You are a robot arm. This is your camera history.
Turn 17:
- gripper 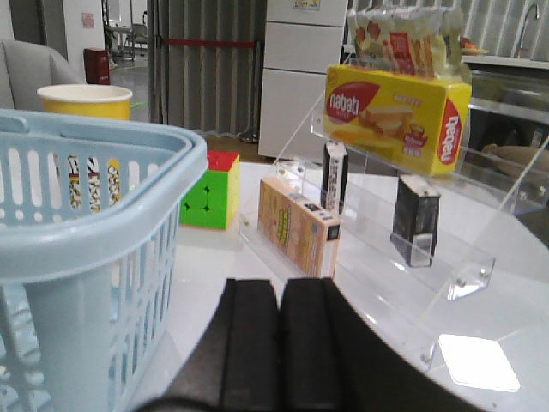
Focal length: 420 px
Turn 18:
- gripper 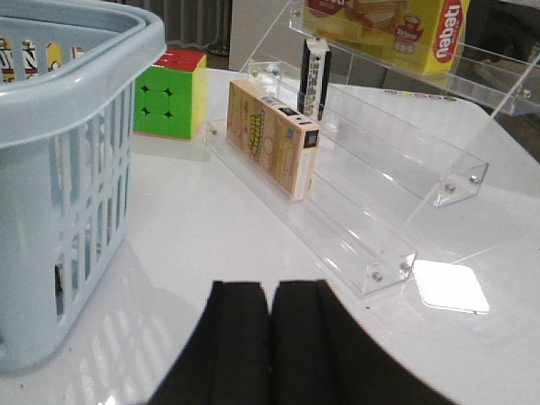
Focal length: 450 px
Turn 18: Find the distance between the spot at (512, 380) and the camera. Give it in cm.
~32.0 centimeters
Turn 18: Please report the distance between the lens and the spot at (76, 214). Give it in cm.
~26.6 centimeters
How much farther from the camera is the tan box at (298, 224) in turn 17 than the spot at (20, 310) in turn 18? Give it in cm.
25.8 centimeters
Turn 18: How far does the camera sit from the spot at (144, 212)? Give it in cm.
~43.9 centimeters
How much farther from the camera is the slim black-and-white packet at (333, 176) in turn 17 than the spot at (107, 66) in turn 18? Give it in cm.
27.7 centimeters
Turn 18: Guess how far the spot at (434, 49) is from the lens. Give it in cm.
~40.8 centimeters
